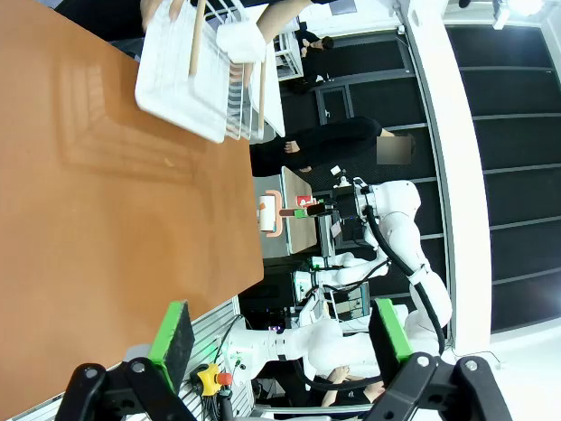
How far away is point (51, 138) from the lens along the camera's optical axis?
39.2 cm

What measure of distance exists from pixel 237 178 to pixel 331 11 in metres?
2.769

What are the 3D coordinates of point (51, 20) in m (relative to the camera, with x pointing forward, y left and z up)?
(0.372, 0.369, 0.312)

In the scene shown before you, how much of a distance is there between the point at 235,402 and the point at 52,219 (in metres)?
0.957

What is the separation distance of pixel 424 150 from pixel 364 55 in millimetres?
1486

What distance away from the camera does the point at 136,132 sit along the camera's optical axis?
0.610 meters

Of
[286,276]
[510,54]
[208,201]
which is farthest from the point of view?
[510,54]

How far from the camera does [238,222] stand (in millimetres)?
1106

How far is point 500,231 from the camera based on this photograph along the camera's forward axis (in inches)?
134.18

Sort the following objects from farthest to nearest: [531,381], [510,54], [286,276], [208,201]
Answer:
[510,54]
[531,381]
[286,276]
[208,201]

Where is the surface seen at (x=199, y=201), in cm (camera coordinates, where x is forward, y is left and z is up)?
(84.9, 21.5, 2.3)

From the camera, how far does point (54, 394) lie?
0.314 metres

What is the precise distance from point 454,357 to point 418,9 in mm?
4441

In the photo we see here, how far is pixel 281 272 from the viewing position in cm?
214.7

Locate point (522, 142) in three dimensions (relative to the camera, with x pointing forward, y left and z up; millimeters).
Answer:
(3276, -3054, 877)

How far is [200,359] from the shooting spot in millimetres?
891

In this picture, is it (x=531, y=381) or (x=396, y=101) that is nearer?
(x=531, y=381)

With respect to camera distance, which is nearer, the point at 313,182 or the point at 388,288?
the point at 388,288

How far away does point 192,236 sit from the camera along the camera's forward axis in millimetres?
788

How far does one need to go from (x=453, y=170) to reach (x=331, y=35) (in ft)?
7.745

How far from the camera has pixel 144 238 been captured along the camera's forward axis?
59.7 centimetres

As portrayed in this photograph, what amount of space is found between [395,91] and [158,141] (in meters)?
3.849

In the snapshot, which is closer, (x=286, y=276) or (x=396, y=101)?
(x=286, y=276)
